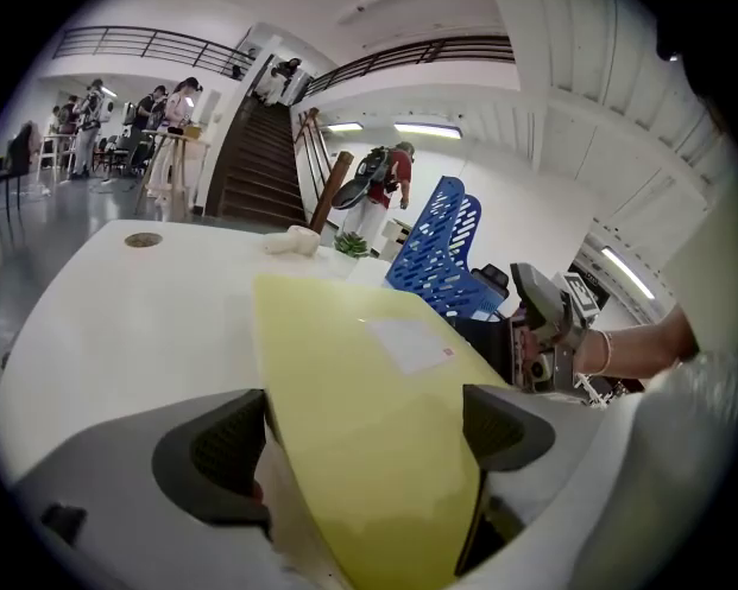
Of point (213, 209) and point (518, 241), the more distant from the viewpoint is point (518, 241).
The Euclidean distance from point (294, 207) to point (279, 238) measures 2.61 m.
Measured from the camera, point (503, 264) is 2.06 m away.
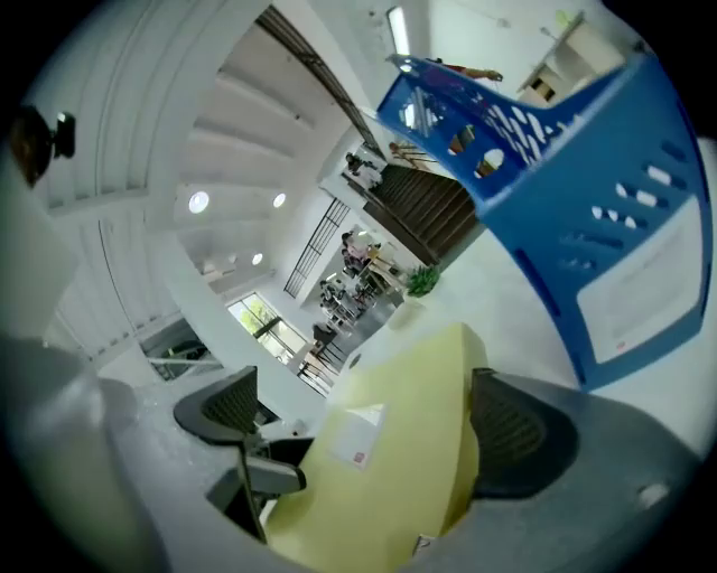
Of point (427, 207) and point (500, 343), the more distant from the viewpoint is point (427, 207).
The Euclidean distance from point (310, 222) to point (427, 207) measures 5.65 m.
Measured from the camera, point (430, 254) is 2.20 m away.
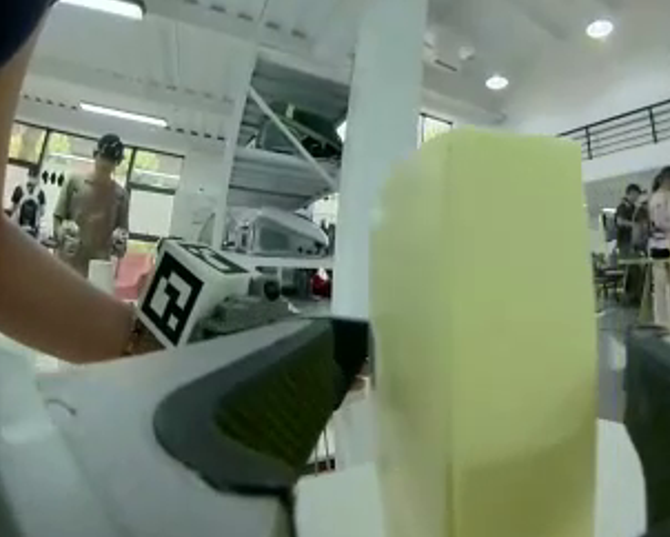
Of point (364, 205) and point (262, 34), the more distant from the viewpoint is point (262, 34).
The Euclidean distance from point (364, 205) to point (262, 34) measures 2.26 m.
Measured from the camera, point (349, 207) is 1.32 m away.
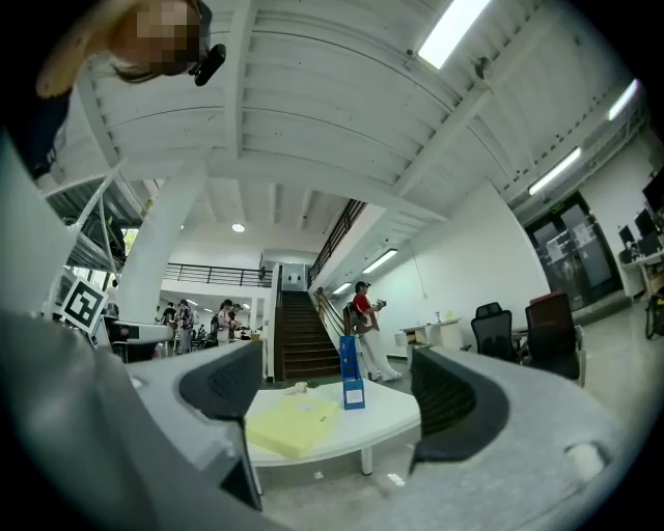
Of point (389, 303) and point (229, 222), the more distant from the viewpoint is point (229, 222).
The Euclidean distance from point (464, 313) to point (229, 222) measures 9.46 m.
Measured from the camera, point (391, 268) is 3.86 m away.
